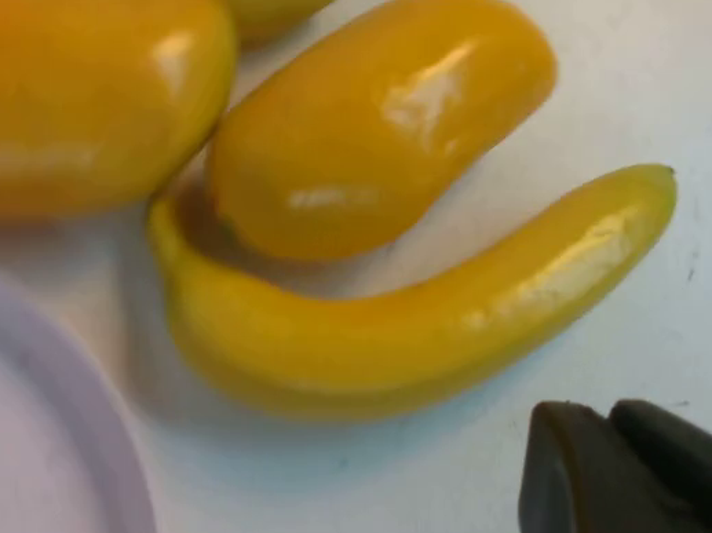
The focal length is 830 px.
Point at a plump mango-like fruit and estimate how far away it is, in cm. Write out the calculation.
Location: (335, 154)
Endpoints: (237, 234), (516, 10)
Size in pixels = √((516 − 237)² + (234 − 10)²) = 358 px
Real size ≈ 11.0 cm
Distance from the camera = focal length × real size ÷ size in pixels = 830 × 11.0 ÷ 358 = 25.5 cm
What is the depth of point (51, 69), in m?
0.234
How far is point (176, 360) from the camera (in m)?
0.274
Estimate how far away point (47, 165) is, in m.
0.237
